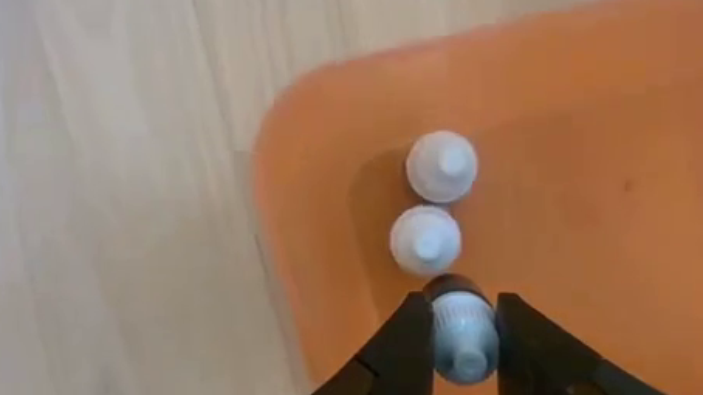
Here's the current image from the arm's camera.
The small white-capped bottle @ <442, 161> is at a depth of 0.134 meters.
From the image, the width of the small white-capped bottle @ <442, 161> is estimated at 0.019 meters.
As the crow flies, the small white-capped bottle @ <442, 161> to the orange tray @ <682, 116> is 0.085 meters.
